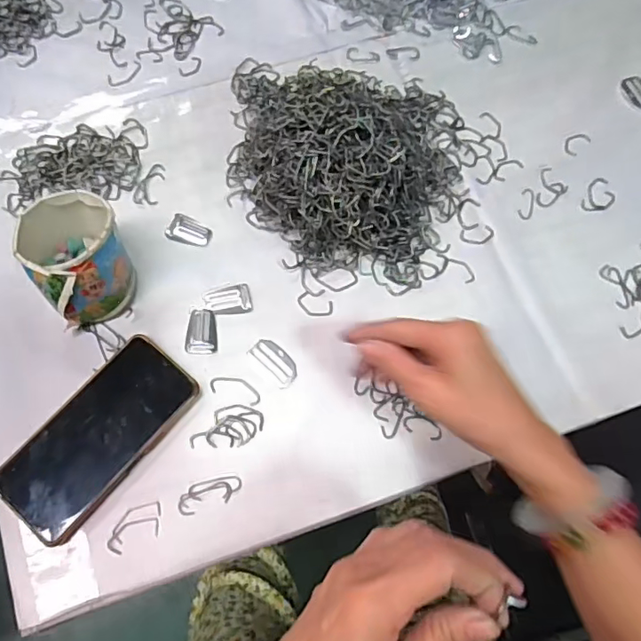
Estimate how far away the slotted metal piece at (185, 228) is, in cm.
50.3
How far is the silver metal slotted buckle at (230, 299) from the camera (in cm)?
48.1
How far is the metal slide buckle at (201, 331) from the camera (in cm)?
46.9
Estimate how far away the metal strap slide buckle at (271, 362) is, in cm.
46.3
